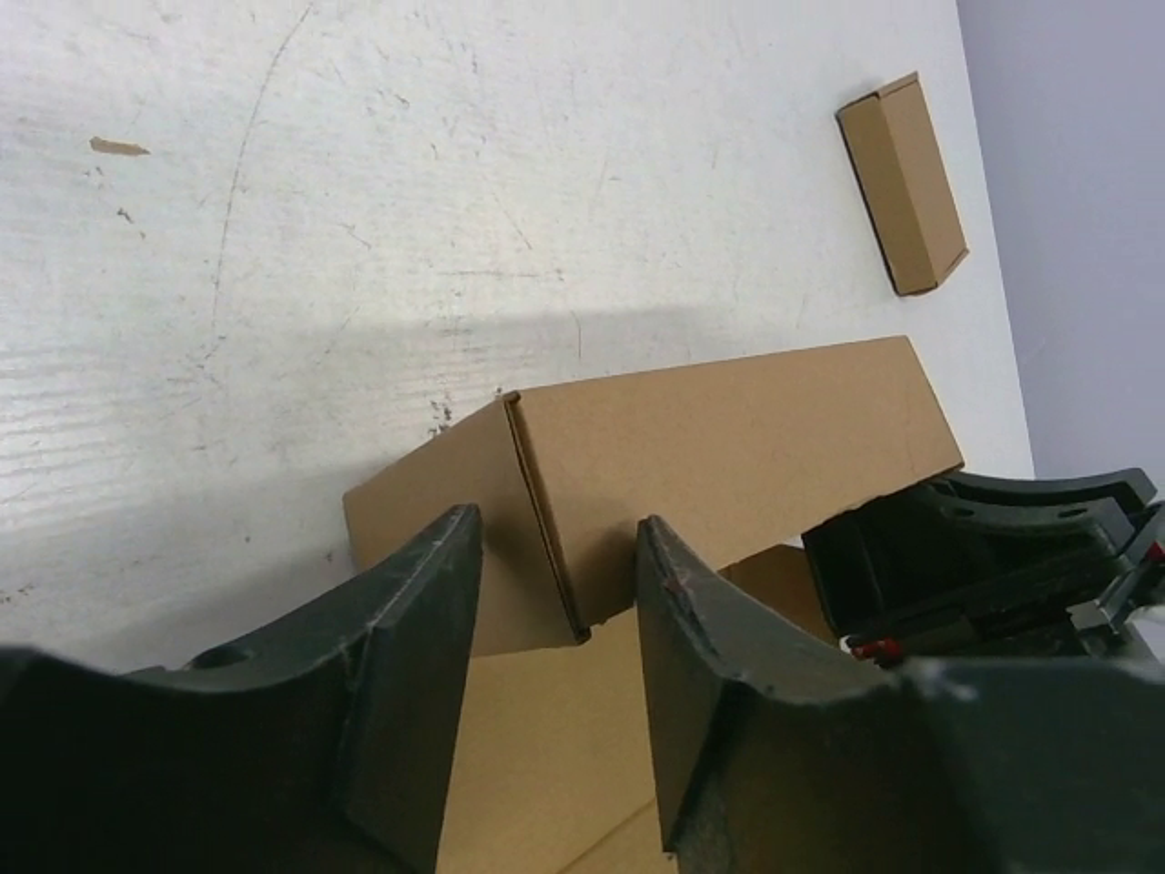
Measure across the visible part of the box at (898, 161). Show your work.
True span: about 12.9 cm
Edges: (876, 91), (937, 285)
Span in the image = sqrt((937 - 876)^2 + (285 - 91)^2) = 203 px
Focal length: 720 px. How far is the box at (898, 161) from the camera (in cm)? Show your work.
Distance = focal length * true span / span in the image = 720 * 12.9 / 203 = 45.8 cm
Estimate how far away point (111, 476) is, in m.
0.169
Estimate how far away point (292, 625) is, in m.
0.086
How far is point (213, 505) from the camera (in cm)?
18.4
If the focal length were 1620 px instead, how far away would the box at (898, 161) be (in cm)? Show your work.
Distance = focal length * true span / span in the image = 1620 * 12.9 / 203 = 102.9 cm
